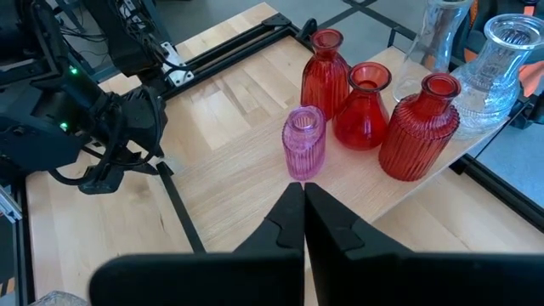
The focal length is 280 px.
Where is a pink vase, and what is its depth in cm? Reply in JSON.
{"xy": [303, 142], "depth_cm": 29.4}
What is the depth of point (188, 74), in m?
0.68
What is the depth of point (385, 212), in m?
0.31
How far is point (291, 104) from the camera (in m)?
0.61
